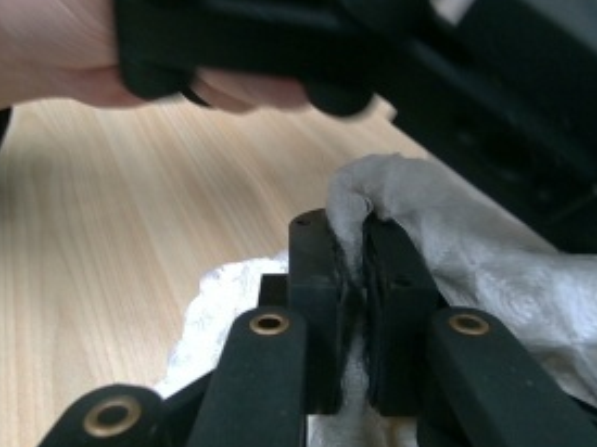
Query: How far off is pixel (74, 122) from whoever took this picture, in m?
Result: 0.255 meters
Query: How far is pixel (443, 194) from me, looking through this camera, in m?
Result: 0.095 meters
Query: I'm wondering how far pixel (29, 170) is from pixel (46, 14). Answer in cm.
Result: 13.8 centimeters
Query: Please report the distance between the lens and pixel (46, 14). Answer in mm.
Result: 117 millimeters
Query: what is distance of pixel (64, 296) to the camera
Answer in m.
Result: 0.176 meters
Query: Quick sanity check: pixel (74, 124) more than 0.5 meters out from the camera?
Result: no
